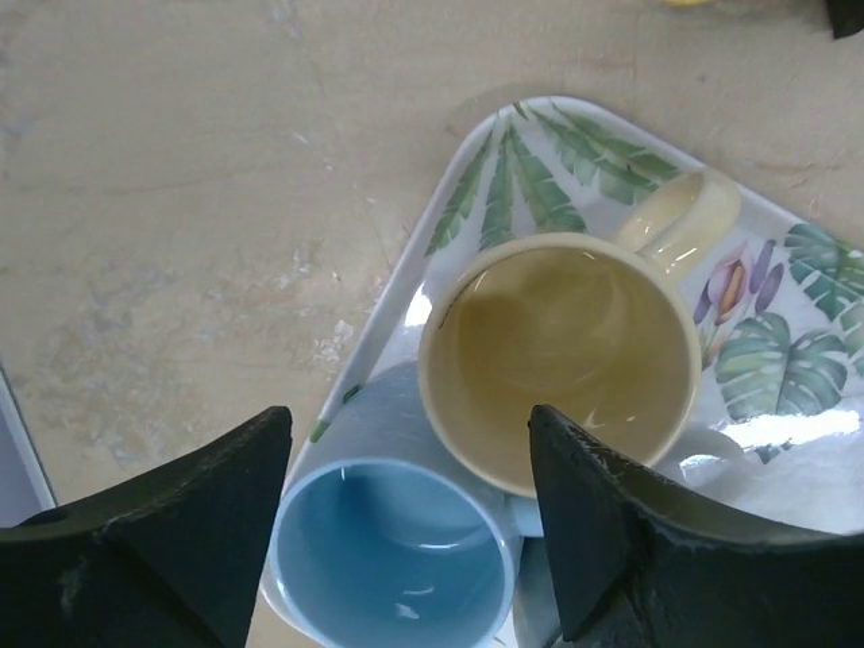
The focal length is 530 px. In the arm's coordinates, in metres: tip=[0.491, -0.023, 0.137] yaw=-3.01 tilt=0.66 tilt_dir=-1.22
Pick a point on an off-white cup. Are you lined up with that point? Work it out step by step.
Off-white cup: at (574, 323)
Going straight down, the gripper lands at: (417, 403)
Gap right in the picture ~ 0.055 m
Gap up in the picture ~ 0.011 m
Picture right, in the arm's axes = (cos(yaw), sin(yaw)) = (cos(-3.01), sin(-3.01)) = (-0.991, -0.131)
Picture up, in the arm's axes = (-sin(yaw), cos(yaw)) = (0.131, -0.991)
Move = gap right * picture right + gap up * picture up = 0.055 * (-0.991, -0.131) + 0.011 * (0.131, -0.991) = (-0.053, -0.018) m
Target = tip + move = (0.491, -0.023) + (-0.053, -0.018) = (0.438, -0.041) m
Distance to move = sqrt((-0.053)**2 + (-0.018)**2) = 0.056 m
Lined up (within 0.02 m)? 0.056 >= 0.02, so no
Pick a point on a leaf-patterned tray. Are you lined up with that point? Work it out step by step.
Leaf-patterned tray: at (550, 162)
Going straight down, the gripper lands at: (417, 403)
Gap right in the picture ~ 0.041 m
Gap up in the picture ~ 0.081 m
Picture right, in the arm's axes = (cos(yaw), sin(yaw)) = (cos(-3.01), sin(-3.01)) = (-0.991, -0.131)
Picture up, in the arm's axes = (-sin(yaw), cos(yaw)) = (0.131, -0.991)
Move = gap right * picture right + gap up * picture up = 0.041 * (-0.991, -0.131) + 0.081 * (0.131, -0.991) = (-0.030, -0.086) m
Target = tip + move = (0.491, -0.023) + (-0.030, -0.086) = (0.461, -0.109) m
Distance to move = sqrt((-0.030)**2 + (-0.086)**2) = 0.091 m
Lined up (within 0.02 m)? 0.091 >= 0.02, so no
